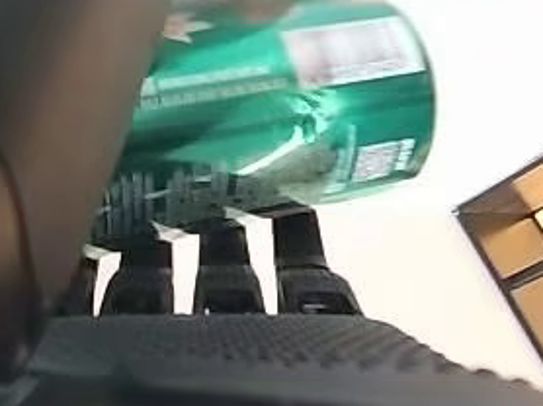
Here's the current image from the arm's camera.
From pixel (30, 57), how far is pixel (198, 94), in centimetres?
roughly 5.7 centimetres

From pixel (14, 71), how far is pixel (10, 123), in centimetres?
roughly 0.5 centimetres

farther from camera: pixel (30, 57) or pixel (198, 94)?
pixel (198, 94)

What's the distance from my viewpoint to pixel (10, 123), in centimetres?
roughly 4.8 centimetres

Depth to pixel (14, 71), please. In centimetres, please.
roughly 4.9 centimetres

